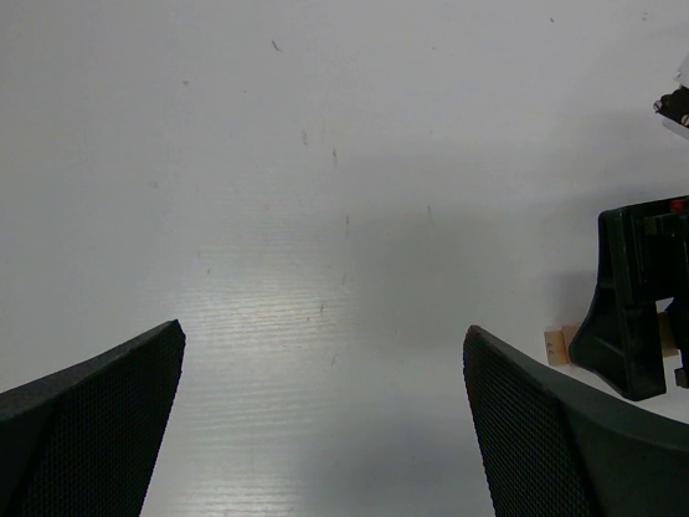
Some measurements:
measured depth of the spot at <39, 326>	0.35 m.
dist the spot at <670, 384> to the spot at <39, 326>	0.47 m.
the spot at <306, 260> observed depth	0.37 m.
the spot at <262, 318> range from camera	0.36 m.
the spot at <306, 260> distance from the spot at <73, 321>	0.18 m.
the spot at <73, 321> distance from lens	0.36 m.
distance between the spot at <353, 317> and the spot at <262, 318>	0.07 m.
